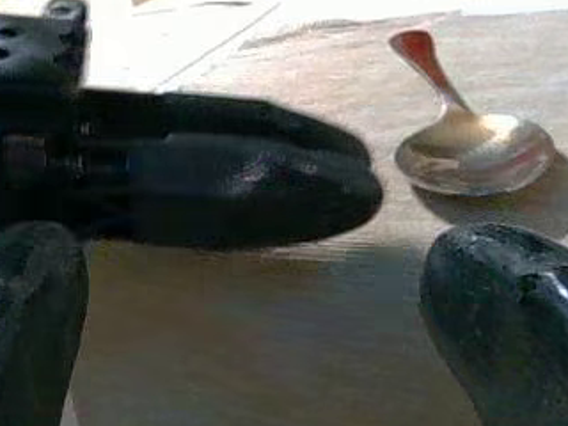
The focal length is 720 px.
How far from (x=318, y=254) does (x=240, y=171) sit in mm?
41

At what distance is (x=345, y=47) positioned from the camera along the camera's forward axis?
356 mm

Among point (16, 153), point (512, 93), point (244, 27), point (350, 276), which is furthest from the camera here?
point (244, 27)

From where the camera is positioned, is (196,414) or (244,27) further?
(244,27)

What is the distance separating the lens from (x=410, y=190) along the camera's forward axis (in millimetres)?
208

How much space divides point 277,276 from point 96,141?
62 millimetres

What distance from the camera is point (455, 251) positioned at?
96 millimetres

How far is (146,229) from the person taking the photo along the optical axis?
0.159m

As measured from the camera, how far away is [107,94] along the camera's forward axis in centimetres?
17.2

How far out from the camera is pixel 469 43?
318mm

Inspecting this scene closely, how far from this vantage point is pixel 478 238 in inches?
3.65

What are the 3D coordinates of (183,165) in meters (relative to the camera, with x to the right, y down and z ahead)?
(-0.022, -0.010, 0.156)

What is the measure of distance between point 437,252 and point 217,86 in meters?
0.258

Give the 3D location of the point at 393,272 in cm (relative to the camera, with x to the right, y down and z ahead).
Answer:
(2.6, 1.4, 17.7)

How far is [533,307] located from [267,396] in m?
0.153

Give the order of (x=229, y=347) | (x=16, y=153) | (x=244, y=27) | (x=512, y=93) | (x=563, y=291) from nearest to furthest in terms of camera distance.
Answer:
(x=563, y=291), (x=16, y=153), (x=229, y=347), (x=512, y=93), (x=244, y=27)

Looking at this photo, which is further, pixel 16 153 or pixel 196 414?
pixel 196 414

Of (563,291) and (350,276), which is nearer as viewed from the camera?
(563,291)

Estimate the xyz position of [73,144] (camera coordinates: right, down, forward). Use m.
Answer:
(-0.047, -0.015, 0.155)

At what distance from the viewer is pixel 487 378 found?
8.9cm

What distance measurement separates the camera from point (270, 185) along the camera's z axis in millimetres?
157

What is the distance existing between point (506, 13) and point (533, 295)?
29.9 centimetres
